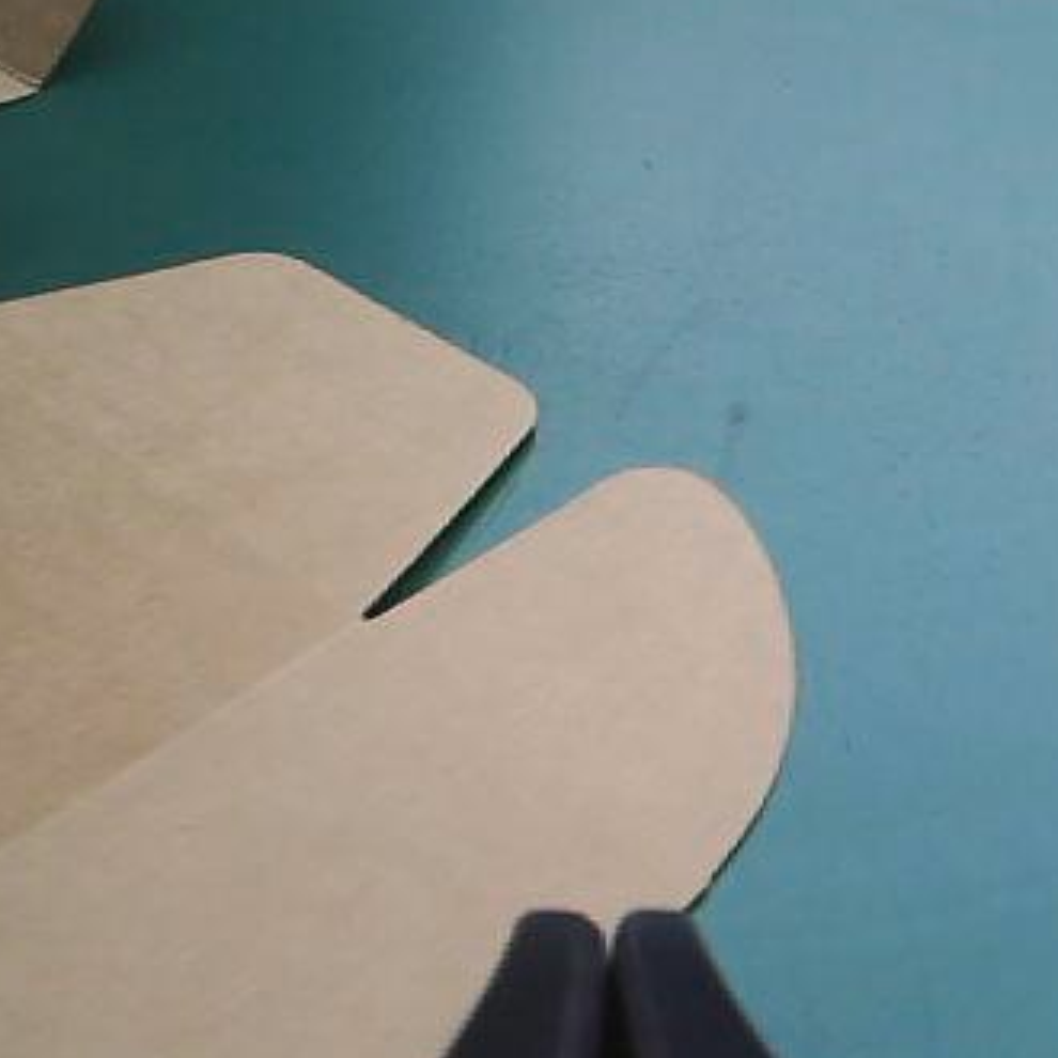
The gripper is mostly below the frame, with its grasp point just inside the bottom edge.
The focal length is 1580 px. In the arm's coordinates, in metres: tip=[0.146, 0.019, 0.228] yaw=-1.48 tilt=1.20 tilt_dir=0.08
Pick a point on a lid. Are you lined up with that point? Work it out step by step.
Lid: at (209, 973)
Spot straight below the gripper: below the picture
Offset right in the picture: about -0.057 m
Offset up in the picture: about 0.080 m
Picture right, in the arm's axes = (cos(yaw), sin(yaw)) = (cos(-1.48), sin(-1.48)) = (0.091, -0.996)
Picture up, in the arm's axes = (-sin(yaw), cos(yaw)) = (0.996, 0.091)
Move = offset right * picture right + offset up * picture up = -0.057 * (0.091, -0.996) + 0.080 * (0.996, 0.091) = (0.074, 0.064) m
Target = tip + move = (0.146, 0.019) + (0.074, 0.064) = (0.220, 0.083) m
Distance to move = sqrt(0.074^2 + 0.064^2) = 0.098 m
Lined up (within 0.02 m)? 0.098 >= 0.02, so no
